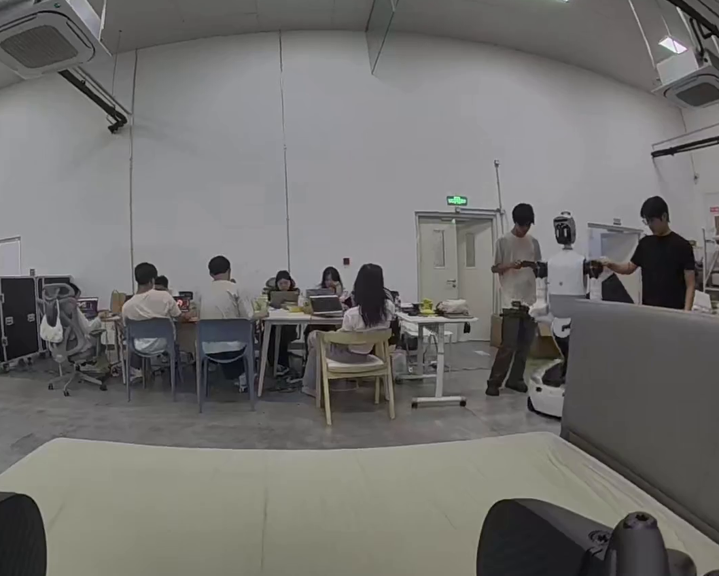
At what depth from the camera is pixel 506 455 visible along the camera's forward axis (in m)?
1.226

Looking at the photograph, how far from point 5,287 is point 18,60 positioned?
301.2 cm

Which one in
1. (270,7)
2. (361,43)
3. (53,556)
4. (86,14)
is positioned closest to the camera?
(53,556)

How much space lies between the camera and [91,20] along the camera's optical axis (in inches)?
91.85

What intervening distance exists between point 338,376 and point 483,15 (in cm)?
653.8

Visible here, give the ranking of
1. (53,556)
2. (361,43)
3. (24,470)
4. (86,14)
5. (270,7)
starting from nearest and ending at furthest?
(53,556), (24,470), (86,14), (270,7), (361,43)

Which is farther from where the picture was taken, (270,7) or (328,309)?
(270,7)

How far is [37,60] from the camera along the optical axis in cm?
230.8

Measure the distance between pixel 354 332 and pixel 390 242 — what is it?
3685mm

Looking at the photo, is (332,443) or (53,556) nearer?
(53,556)

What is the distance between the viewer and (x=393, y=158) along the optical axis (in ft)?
20.599

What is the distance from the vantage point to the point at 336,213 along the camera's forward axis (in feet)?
20.133

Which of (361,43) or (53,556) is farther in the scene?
(361,43)

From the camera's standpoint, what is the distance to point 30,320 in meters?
4.091

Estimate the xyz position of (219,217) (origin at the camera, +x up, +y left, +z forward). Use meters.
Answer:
(1.148, 2.184, 5.819)

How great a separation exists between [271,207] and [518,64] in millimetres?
5738

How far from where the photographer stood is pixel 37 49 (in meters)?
2.169

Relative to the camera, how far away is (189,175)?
571.6cm

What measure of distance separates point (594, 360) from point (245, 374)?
300.1 centimetres

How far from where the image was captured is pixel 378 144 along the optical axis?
6236mm

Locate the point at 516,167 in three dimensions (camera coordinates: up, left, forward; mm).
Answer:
(2186, -2964, 6687)

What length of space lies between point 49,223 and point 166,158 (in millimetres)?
2515

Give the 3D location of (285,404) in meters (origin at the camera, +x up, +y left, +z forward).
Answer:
(-1.041, 0.638, 3.283)
